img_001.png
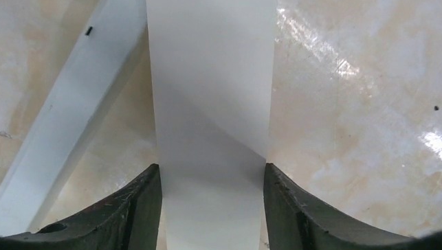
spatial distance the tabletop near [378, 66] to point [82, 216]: 147 millimeters
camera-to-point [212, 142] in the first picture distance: 138 millimeters
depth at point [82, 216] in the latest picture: 84 millimeters
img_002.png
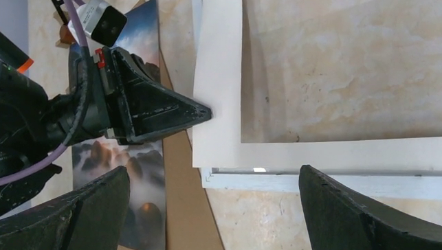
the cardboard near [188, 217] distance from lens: 406 millimeters
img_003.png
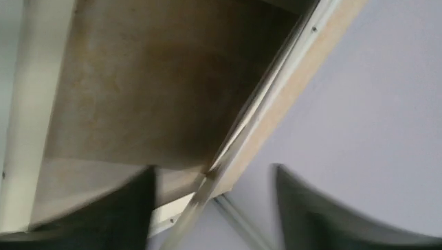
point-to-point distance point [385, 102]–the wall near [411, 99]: 38 millimeters
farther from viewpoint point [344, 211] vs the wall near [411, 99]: The wall near [411, 99]
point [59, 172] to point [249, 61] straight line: 232 millimeters
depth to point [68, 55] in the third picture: 195 millimeters
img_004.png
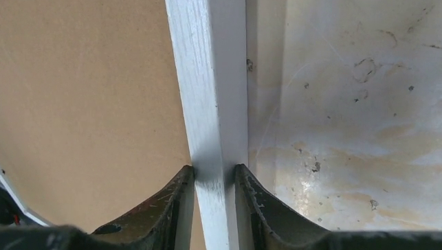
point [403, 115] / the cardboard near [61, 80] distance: 180 millimeters
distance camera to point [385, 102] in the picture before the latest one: 497 millimeters
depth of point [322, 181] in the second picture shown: 119 millimeters
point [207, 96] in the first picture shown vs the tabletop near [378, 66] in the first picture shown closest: Point [207, 96] in the first picture shown
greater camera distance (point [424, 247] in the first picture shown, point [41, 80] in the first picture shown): Point [41, 80] in the first picture shown
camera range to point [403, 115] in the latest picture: 106 millimeters
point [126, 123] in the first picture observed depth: 158 millimeters
